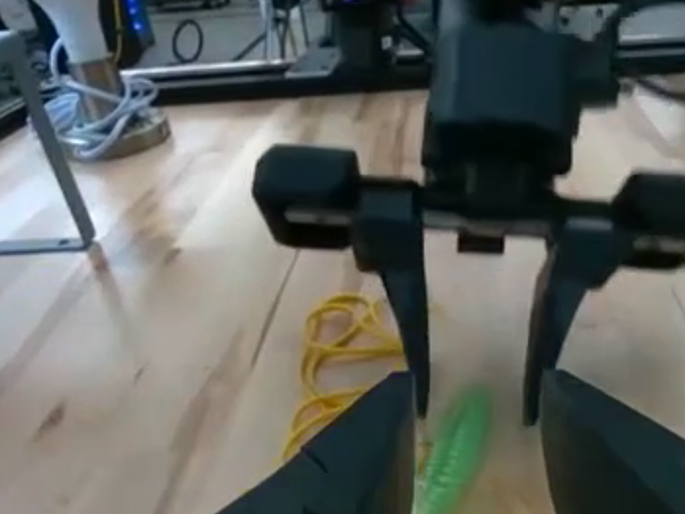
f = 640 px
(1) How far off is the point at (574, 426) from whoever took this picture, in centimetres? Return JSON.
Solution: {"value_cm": 8.5}
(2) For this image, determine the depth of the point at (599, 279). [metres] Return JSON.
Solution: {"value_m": 0.237}
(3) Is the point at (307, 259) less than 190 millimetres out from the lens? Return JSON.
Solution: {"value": false}
